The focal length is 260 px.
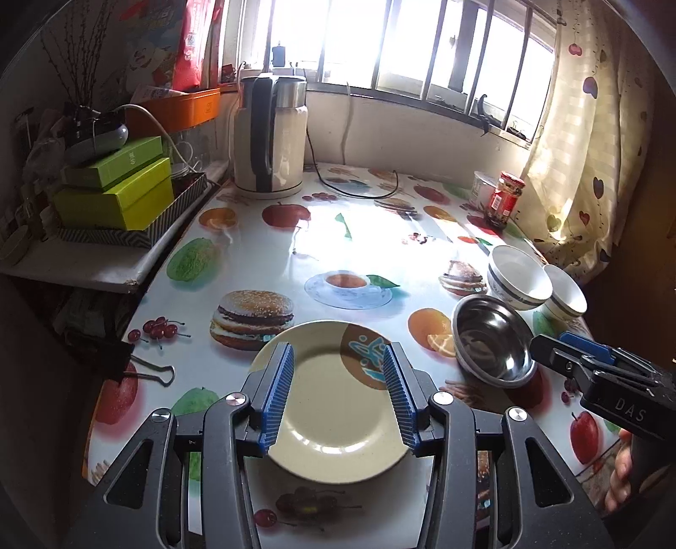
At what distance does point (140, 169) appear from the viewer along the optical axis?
0.328m

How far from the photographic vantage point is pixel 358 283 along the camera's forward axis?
13.29 inches

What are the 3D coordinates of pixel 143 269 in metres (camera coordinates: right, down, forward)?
(-0.287, -0.021, 0.311)

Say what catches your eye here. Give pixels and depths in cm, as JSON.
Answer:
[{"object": "beige plate", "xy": [338, 406], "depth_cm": 20.3}]

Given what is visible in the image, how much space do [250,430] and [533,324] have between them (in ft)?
1.399

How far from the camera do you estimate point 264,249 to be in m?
0.360

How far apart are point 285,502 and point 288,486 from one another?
0.052ft

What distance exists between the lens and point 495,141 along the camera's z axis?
59.0cm

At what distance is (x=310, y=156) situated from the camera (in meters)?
0.631

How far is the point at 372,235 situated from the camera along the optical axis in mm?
420

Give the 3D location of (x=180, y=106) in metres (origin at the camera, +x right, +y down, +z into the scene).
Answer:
(-0.315, -0.358, 0.362)

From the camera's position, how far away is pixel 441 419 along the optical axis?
66 mm

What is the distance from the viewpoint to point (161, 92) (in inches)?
13.01

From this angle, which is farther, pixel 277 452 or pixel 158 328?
pixel 158 328

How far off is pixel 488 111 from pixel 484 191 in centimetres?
32.9

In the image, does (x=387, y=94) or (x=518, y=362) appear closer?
(x=518, y=362)

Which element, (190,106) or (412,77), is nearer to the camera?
(190,106)

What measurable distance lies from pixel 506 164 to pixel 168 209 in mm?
909
